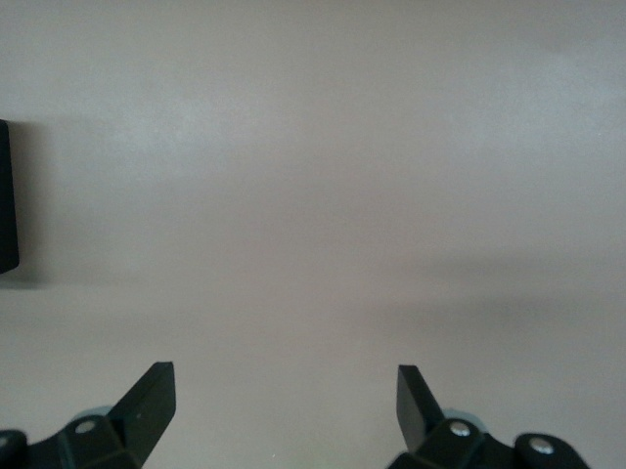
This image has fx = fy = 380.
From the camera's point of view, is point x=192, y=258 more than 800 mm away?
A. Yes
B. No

B.

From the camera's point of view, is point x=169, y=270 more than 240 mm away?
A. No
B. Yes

B.

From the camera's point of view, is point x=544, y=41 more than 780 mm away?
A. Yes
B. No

B.

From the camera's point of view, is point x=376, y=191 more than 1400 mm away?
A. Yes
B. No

B.

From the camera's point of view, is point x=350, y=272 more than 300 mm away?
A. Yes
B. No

A.

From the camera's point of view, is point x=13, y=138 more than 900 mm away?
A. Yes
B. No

B.

